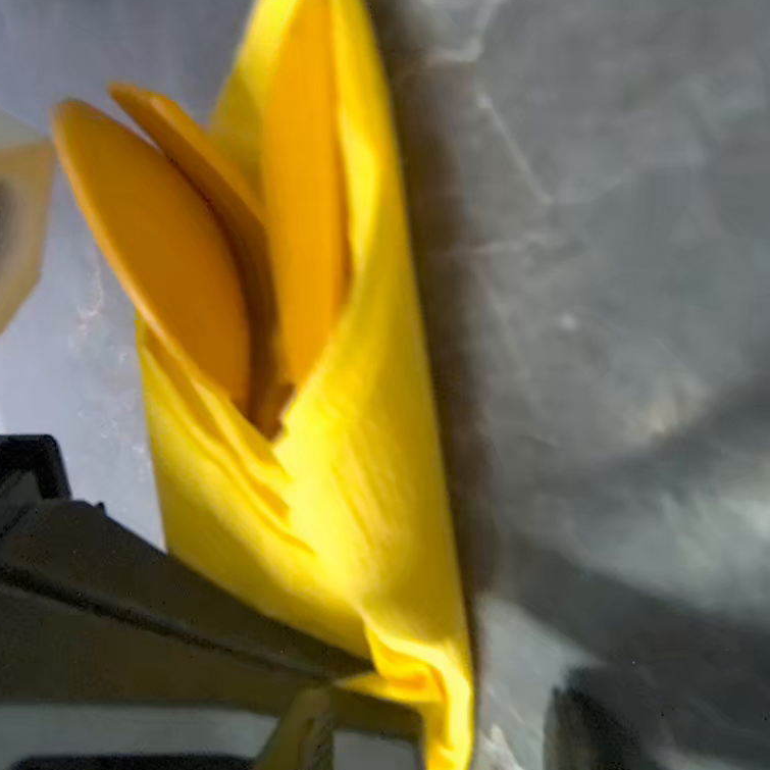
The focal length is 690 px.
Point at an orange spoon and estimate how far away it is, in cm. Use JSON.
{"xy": [158, 261], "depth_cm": 9.2}
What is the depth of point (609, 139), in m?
0.061
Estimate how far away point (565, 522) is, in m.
0.083
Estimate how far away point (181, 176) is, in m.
0.099
